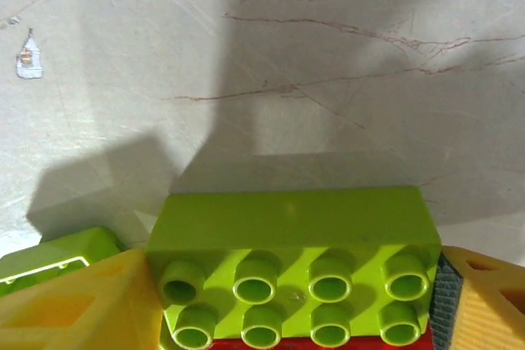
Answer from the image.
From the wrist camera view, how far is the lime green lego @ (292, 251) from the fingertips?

0.012m

